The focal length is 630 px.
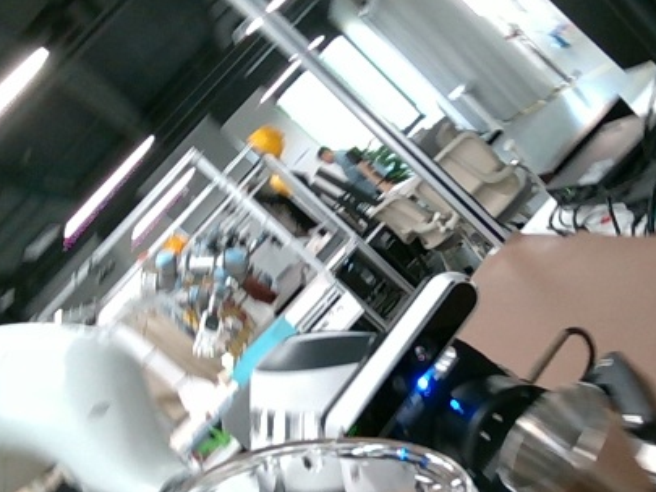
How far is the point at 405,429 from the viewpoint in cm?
27.0

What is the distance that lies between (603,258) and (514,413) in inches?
29.15

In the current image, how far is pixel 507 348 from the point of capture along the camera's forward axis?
94.6 centimetres

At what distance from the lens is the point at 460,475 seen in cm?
12.2

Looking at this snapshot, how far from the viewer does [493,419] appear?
24.7cm

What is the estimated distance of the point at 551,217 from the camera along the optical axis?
3.874 feet

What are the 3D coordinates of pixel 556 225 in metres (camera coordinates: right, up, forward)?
(0.432, 0.039, 1.155)

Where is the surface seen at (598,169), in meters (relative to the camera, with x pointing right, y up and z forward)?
(0.485, 0.139, 1.094)

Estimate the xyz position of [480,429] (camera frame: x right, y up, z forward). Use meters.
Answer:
(0.062, -0.075, 0.246)

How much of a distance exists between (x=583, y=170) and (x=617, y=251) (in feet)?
1.065

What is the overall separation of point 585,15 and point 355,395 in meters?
0.893

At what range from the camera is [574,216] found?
3.646 feet

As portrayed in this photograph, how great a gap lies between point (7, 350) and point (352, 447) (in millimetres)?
427

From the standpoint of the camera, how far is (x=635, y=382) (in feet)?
1.031

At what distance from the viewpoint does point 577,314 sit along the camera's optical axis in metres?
0.838

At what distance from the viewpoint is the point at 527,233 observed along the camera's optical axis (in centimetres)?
130.4
